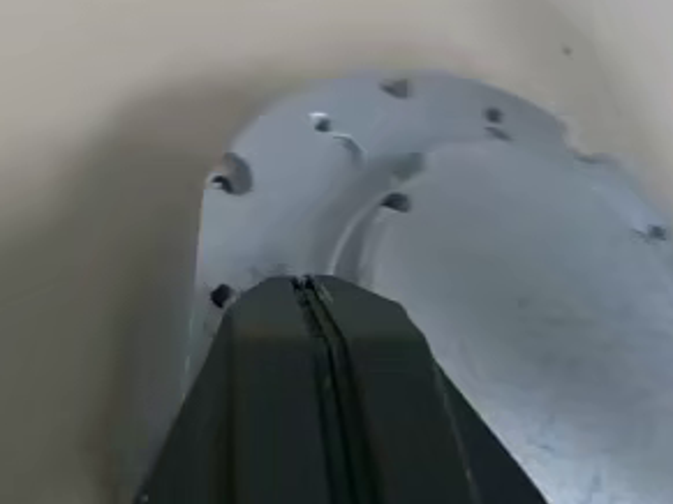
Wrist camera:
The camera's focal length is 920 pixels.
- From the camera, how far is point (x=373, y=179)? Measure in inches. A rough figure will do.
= 5
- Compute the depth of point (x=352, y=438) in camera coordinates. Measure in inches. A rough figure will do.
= 3
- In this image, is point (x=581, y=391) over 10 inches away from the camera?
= no
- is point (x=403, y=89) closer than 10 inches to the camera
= yes
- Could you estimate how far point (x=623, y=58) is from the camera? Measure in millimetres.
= 242
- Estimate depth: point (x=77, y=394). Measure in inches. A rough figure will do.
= 5
